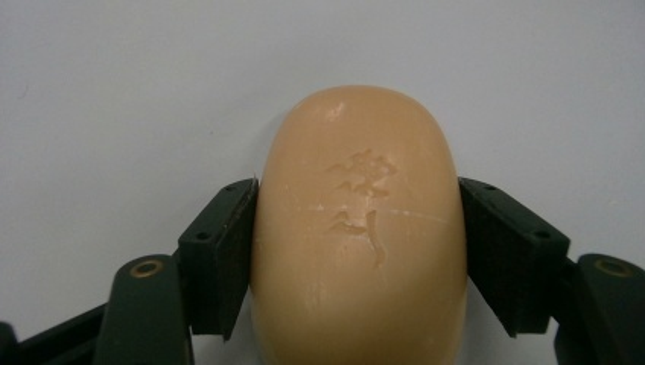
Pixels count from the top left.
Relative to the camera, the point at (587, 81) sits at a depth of 0.130m.
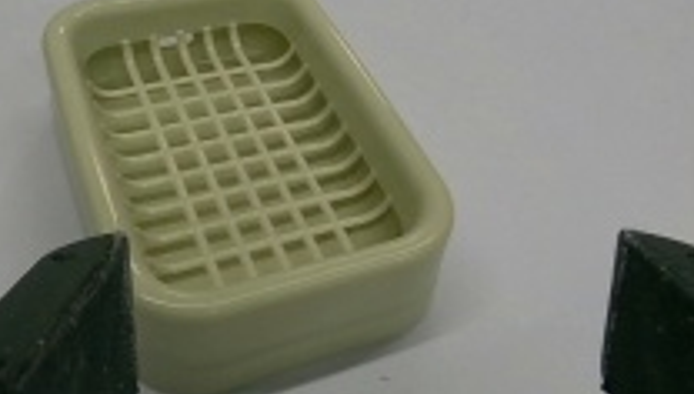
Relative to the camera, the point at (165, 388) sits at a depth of 0.165m.
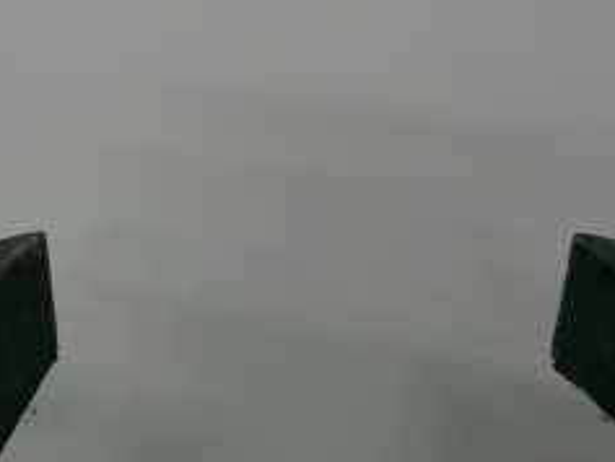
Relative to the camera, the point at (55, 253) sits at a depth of 0.130m.
